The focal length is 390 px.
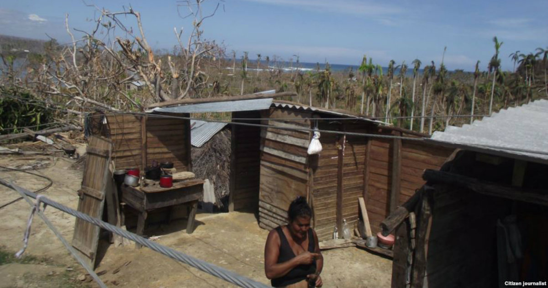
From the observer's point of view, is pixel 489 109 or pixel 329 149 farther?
pixel 489 109

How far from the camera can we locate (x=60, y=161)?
12.0m

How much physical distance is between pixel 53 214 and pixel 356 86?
1515 inches

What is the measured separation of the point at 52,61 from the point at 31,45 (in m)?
41.3

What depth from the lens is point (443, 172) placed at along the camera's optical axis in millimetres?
3424

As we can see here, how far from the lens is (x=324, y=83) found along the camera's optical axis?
27.6 meters

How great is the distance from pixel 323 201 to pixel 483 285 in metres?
3.71

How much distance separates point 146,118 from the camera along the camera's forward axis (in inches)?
307

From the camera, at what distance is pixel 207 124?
11781mm

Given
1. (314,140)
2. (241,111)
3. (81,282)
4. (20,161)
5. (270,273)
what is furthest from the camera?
(20,161)

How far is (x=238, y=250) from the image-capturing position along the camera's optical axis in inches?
300

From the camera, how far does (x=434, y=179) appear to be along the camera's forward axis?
3.43m

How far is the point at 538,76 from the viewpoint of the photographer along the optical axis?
35.1 meters

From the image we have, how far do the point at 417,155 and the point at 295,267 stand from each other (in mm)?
4513

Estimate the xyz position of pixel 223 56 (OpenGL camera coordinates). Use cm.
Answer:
(-226, 391, -1750)

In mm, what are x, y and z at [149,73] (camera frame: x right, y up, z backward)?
(-3541, 1994, -11141)

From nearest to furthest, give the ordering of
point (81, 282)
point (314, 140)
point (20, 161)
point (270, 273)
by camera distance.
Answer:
point (270, 273) < point (81, 282) < point (314, 140) < point (20, 161)

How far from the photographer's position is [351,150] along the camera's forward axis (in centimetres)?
763

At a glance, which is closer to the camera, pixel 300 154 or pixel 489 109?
pixel 300 154

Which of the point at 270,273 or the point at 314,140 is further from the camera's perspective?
the point at 314,140

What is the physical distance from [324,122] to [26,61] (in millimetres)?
15321

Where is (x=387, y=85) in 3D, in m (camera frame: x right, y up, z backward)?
(8.16, 4.22, -28.14)

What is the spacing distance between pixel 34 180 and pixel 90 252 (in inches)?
198
